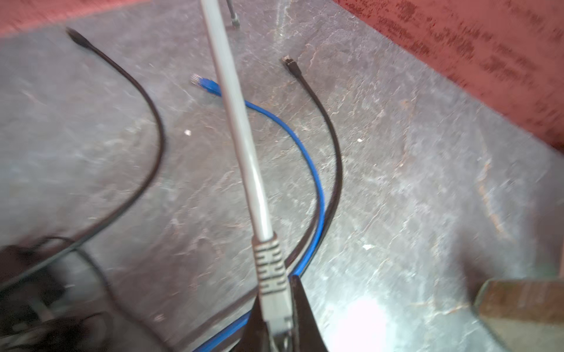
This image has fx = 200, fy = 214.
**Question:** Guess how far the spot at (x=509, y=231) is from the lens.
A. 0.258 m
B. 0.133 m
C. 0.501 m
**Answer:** A

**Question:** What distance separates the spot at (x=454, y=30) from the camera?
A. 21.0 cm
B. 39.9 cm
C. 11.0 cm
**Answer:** B

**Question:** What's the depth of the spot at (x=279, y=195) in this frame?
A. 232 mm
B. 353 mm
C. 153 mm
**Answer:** A

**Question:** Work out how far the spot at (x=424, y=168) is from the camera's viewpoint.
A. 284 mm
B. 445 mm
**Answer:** A

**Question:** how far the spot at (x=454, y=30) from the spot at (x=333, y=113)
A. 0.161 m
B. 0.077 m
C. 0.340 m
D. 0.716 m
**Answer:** C

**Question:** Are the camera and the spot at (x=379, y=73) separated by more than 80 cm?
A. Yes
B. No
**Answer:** B

